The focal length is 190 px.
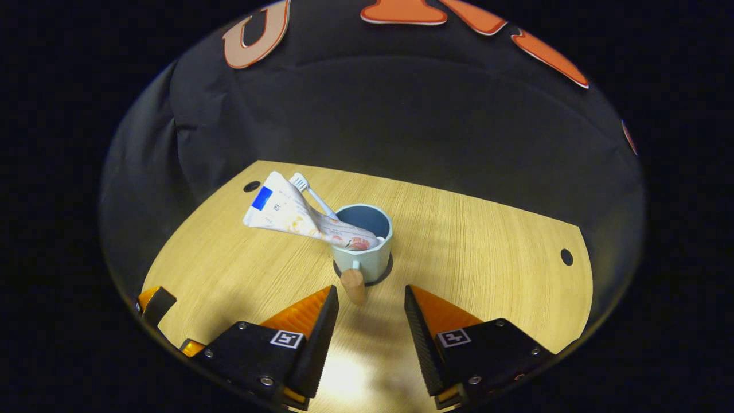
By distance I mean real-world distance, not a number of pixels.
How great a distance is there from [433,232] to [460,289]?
13.3 centimetres

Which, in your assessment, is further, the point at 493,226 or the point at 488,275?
the point at 493,226

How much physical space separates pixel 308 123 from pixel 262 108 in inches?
6.87

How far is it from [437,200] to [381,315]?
294 mm

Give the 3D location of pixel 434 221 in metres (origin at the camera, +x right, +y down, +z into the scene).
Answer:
(0.134, 0.022, 0.351)

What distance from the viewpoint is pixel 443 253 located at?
0.295 m

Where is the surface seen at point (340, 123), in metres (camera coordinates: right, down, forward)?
(-0.063, -0.227, 0.370)

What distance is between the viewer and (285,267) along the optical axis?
298 mm

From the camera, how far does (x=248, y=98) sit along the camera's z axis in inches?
13.96

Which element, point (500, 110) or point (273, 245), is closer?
point (500, 110)

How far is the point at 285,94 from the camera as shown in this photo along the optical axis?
0.333 metres

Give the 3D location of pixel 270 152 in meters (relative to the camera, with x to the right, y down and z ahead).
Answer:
(-0.324, -0.223, 0.523)

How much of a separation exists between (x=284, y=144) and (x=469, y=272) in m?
0.589

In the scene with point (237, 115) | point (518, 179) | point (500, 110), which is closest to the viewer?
point (500, 110)

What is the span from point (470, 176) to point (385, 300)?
334 mm

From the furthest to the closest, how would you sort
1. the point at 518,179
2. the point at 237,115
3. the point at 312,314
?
the point at 237,115 → the point at 518,179 → the point at 312,314

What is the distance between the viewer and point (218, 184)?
552 millimetres

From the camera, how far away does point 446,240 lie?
1.032 ft

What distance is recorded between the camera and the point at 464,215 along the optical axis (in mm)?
353

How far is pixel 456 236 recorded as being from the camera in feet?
1.047

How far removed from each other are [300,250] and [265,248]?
8.4 cm

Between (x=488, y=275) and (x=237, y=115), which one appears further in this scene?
(x=237, y=115)

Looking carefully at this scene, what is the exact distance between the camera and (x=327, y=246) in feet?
1.070
